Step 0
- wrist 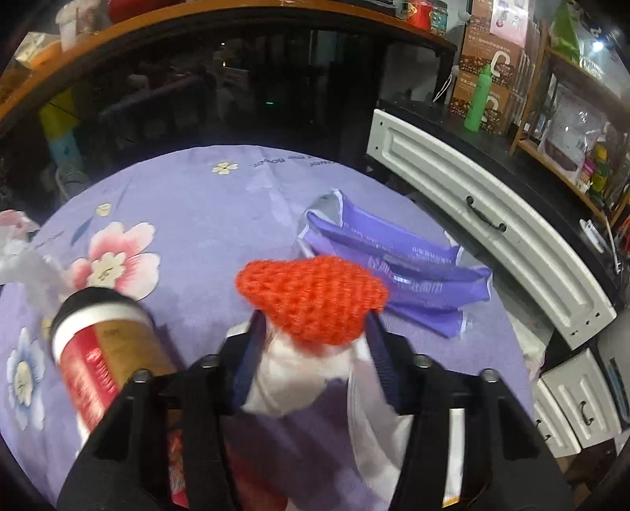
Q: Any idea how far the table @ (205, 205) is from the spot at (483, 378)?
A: 30 centimeters.
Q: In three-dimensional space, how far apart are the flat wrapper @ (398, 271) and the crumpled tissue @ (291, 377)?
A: 9 centimeters.
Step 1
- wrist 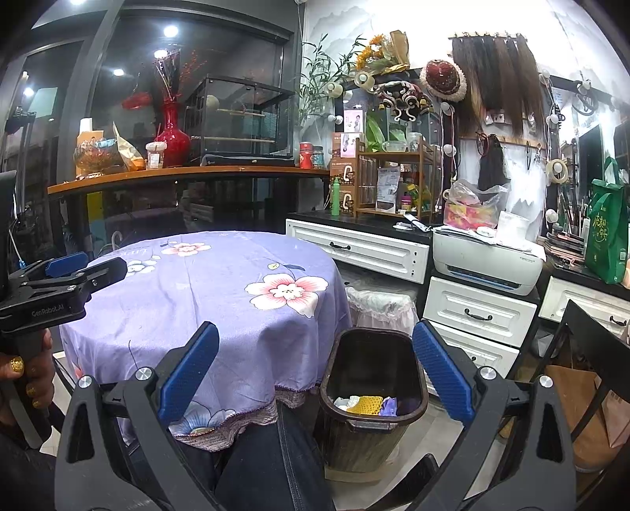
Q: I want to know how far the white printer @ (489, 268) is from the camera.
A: 63 centimeters.
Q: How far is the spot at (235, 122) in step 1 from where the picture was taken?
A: 122 centimeters.
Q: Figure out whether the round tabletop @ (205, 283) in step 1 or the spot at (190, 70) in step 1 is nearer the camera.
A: The round tabletop @ (205, 283) in step 1.
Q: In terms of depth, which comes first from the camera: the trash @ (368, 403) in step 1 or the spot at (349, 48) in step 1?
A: The trash @ (368, 403) in step 1.
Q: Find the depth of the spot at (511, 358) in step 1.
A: 60 centimeters.
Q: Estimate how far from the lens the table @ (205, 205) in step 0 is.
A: 26 centimeters.
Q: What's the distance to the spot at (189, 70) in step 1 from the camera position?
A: 95 centimeters.
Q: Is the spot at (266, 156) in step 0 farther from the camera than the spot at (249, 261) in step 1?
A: No.
